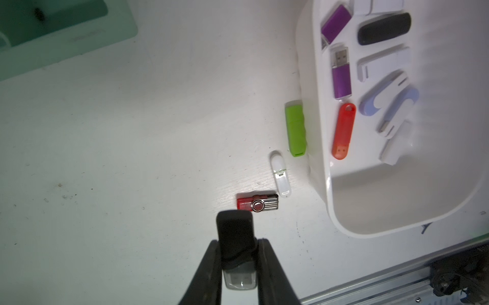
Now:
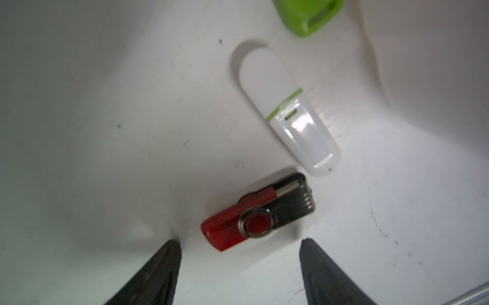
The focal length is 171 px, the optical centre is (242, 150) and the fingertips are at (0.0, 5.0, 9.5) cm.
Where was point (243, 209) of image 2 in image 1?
[254, 198]
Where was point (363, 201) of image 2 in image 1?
[294, 214]
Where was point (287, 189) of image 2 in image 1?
[271, 198]
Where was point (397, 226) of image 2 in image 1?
[304, 233]
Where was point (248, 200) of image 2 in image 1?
[257, 196]
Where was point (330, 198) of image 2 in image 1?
[283, 208]
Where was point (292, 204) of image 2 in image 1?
[270, 203]
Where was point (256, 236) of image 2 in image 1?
[255, 211]
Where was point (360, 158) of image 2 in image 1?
[297, 197]
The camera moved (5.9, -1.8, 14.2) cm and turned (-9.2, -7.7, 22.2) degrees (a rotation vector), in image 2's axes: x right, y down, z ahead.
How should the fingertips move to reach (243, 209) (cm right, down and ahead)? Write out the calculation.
Same point in image 1: (254, 198)
Lens distortion: small
Corrected for the turn = (254, 198) rotated by (9.2, 7.7, -22.2) degrees = (288, 158)
Disparity in y = 158 - 209 = -51 px
Pixels from centre = 158 - 150 = 8 px
Depth = (focal length * move down - pixels from centre * move ahead) / disparity = (171 * (-1.8) - 8 * 14.2) / (-51) = (-307.8 - 113.6) / (-51) = -421.4 / (-51) = 8.3 cm
Right of the camera ~ 0.1 cm
Down from the camera ~ 2.7 cm
From the fingertips = (right, down, depth) - fingertips = (0.1, 2.7, 8.3) - (0.0, 5.0, 9.5) = (0.1, -2.3, -1.2) cm
Is that point where the fingertips would close? no
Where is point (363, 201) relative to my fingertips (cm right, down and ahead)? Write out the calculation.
Same point in image 1: (294, 214)
Lens distortion: small, but non-square pixels can throw off triangulation
Depth ~ 9.3 cm
Right of the camera ~ 6.5 cm
Down from the camera ~ 2.6 cm
From the fingertips = (right, down, depth) - fingertips = (6.5, 2.6, 9.3) - (0.0, 5.0, 9.5) = (6.5, -2.4, -0.2) cm
Is that point where the fingertips would close? no
